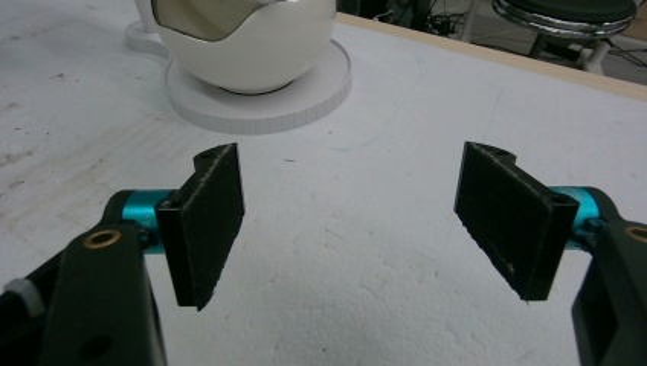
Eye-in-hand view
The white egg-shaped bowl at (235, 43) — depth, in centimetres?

20.8 centimetres

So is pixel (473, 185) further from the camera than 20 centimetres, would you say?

no

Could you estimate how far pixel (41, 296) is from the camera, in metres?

0.067 metres

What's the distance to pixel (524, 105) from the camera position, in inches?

11.1 inches

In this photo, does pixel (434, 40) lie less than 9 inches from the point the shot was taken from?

no

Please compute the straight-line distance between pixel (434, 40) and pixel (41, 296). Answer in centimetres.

39.5 centimetres

